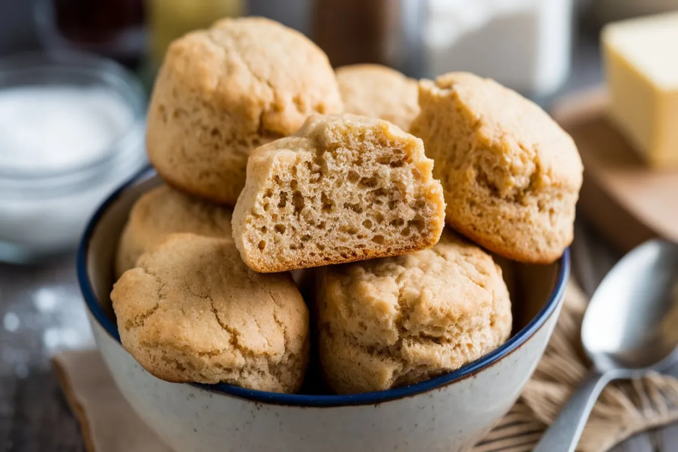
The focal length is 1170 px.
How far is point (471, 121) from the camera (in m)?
0.35
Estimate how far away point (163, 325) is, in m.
0.32
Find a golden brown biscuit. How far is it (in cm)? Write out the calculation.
Pixel: (337, 195)
Opposite edges: (233, 217), (437, 181)
Size in the image = √((437 − 233)² + (217 − 181)²) = 207 px
True size ≈ 5.8 cm
Depth = focal length × true size / size in the image = 1170 × 5.8 / 207 = 32.8 cm
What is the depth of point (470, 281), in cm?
33.7
